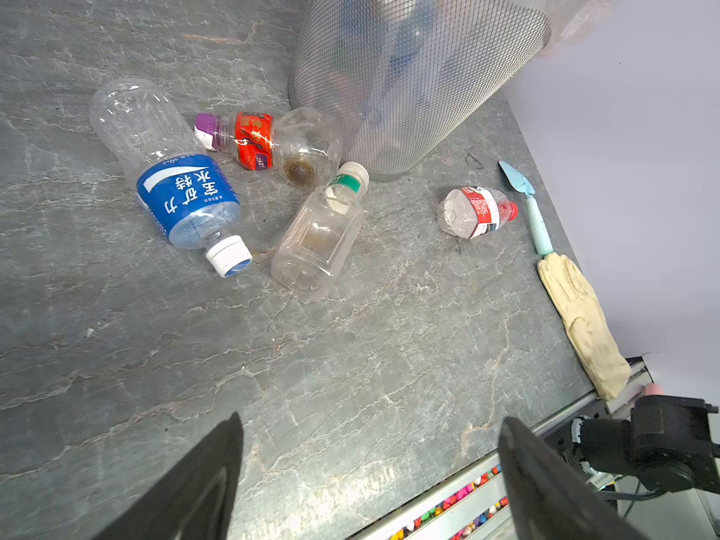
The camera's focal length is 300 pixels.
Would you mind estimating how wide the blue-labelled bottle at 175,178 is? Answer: about 6.1 centimetres
